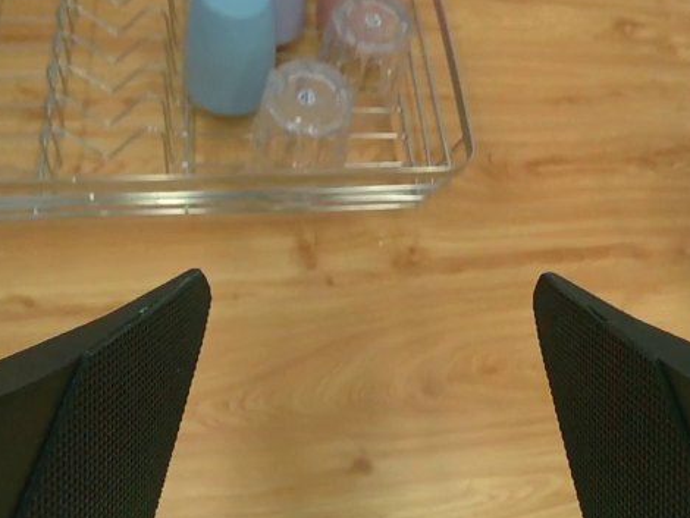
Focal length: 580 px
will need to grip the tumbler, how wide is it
approximately 0.064 m
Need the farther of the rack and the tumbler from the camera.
the rack
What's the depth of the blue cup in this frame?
approximately 0.416 m
